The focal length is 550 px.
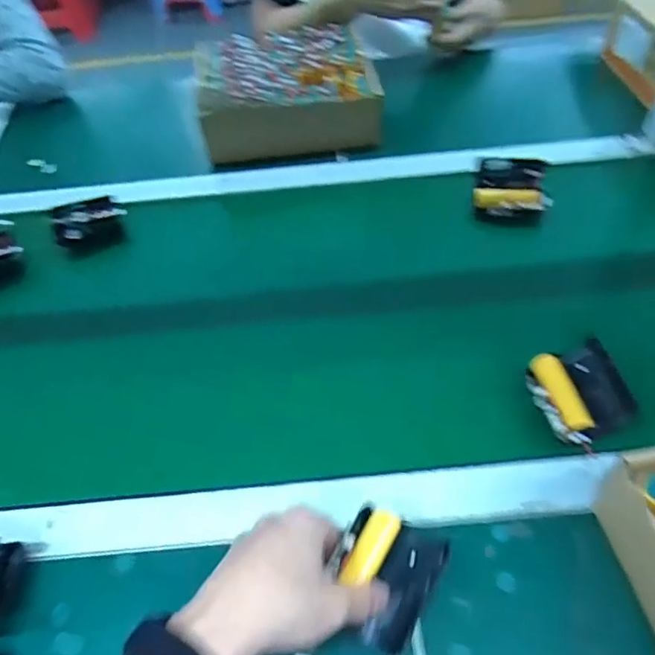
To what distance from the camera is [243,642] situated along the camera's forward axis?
262 mm

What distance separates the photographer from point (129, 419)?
0.800 meters

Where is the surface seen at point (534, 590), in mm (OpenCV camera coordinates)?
(143, 182, 381)

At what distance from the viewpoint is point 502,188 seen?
2.128 feet

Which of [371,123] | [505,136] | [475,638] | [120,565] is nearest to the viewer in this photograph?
[475,638]

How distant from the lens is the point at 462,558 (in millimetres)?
396

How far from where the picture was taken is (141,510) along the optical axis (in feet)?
1.830

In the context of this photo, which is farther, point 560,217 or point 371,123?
point 560,217

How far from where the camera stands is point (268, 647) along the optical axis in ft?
0.898

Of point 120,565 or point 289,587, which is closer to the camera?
point 289,587

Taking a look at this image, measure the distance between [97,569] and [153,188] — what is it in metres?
0.475

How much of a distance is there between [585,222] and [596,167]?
0.094 m

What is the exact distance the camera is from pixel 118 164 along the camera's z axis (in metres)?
0.975

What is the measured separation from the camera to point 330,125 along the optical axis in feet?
2.356

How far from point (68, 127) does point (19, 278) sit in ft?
1.303

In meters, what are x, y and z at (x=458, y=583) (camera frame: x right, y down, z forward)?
(0.093, 0.180, 0.388)

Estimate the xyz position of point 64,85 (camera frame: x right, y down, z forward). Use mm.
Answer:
(-427, -392, 894)

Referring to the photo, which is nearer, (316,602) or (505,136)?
(316,602)

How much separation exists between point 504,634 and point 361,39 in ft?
2.748

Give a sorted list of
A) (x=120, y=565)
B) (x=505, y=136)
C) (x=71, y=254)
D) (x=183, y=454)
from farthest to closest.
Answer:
1. (x=505, y=136)
2. (x=183, y=454)
3. (x=71, y=254)
4. (x=120, y=565)

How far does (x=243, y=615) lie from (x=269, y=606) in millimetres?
16

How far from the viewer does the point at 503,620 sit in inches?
14.76

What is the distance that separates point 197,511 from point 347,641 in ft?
0.880
